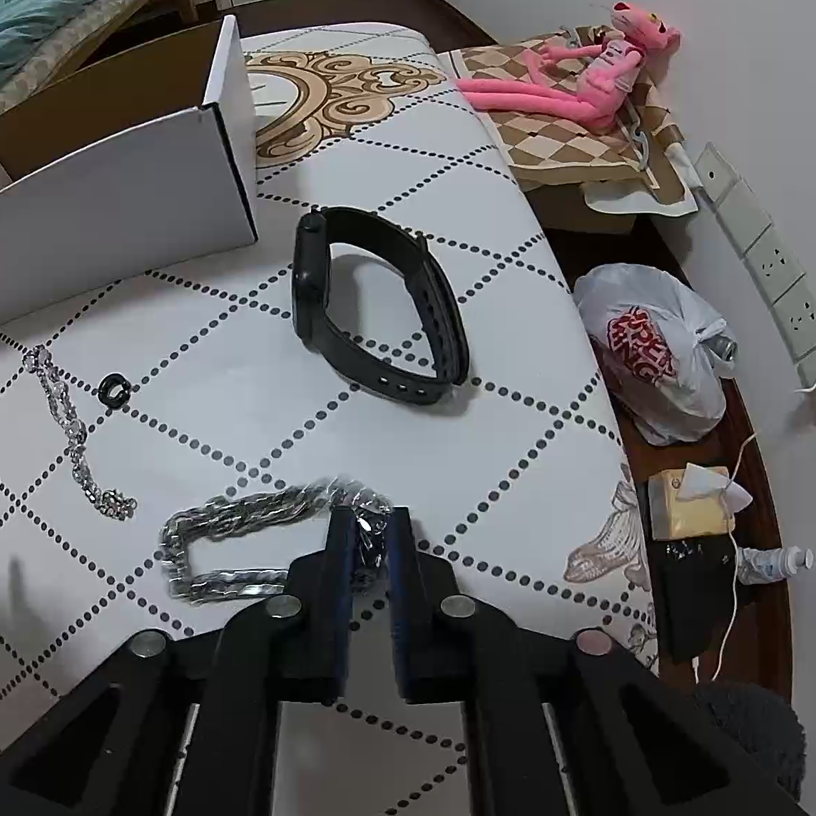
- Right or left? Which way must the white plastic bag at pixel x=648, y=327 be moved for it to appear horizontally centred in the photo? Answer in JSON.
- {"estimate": "left"}
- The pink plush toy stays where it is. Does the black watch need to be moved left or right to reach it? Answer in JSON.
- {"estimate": "right"}
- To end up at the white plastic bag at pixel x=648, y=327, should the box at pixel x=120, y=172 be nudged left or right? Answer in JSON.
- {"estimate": "right"}
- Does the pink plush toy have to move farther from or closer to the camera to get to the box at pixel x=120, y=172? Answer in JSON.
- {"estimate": "closer"}
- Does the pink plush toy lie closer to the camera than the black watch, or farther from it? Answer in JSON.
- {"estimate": "farther"}
